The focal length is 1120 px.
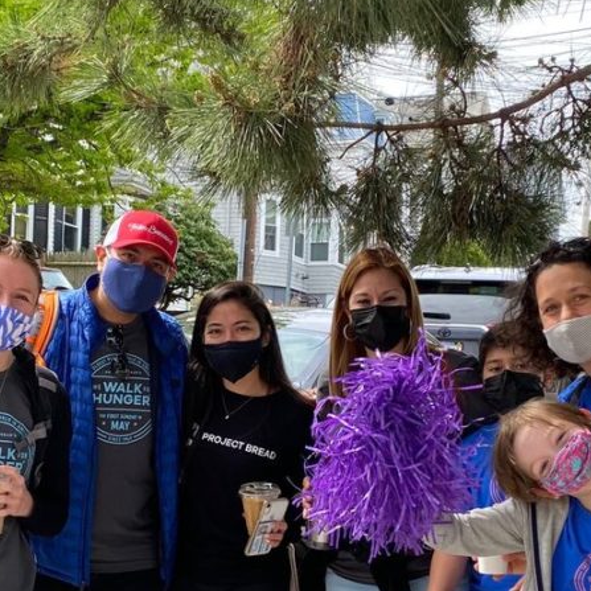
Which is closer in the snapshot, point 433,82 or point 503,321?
point 503,321

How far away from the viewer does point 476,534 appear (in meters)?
2.78

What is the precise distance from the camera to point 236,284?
3.61 meters

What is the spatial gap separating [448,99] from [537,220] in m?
0.57

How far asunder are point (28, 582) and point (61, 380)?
64cm

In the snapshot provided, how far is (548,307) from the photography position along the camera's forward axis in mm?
2969

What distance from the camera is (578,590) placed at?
8.80 ft

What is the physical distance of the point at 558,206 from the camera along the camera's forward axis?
4467 millimetres

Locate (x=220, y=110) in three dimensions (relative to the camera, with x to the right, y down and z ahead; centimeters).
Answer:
(-25, -61, 379)

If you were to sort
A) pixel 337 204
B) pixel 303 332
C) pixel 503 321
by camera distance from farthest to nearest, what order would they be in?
1. pixel 303 332
2. pixel 337 204
3. pixel 503 321

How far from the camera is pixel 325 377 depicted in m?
3.71

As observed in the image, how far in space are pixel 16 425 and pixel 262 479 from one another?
787 mm

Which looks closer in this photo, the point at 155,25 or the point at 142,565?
the point at 142,565

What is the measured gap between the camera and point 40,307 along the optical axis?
3.39 metres

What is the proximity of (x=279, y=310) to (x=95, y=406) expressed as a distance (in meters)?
9.13

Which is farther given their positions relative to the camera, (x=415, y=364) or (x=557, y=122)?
(x=557, y=122)

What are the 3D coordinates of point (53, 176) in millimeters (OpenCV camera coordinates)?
(-3710, -1804, 17420)

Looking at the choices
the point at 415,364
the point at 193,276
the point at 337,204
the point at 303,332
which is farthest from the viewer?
the point at 193,276

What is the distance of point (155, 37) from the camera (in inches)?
164

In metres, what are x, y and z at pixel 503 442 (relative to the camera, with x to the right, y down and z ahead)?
(0.50, 0.35, 2.68)

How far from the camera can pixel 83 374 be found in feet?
11.0

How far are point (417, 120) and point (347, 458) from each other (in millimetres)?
1901

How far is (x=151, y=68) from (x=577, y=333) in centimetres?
208
